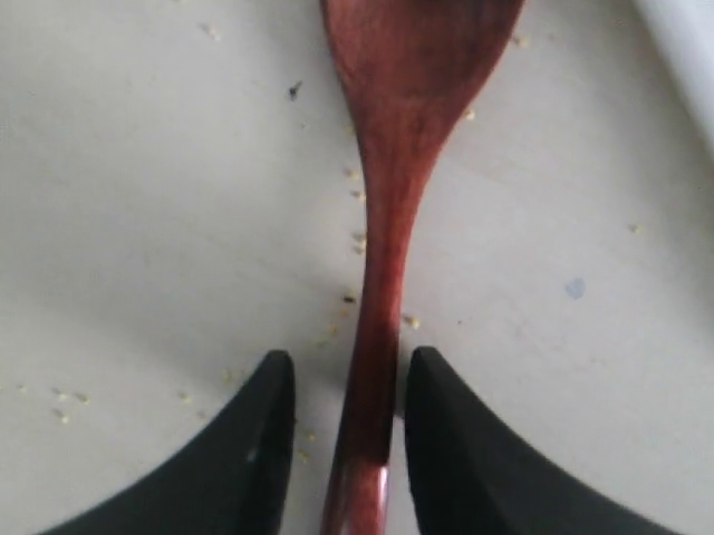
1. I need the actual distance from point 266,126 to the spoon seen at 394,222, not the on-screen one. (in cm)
~3.5 centimeters
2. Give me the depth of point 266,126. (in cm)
~11.8 centimeters
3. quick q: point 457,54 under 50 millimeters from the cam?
Nope
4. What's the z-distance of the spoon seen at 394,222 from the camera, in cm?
~10.8 centimeters
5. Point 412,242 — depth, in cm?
~11.8 centimeters
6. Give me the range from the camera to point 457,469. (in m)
~0.076 meters
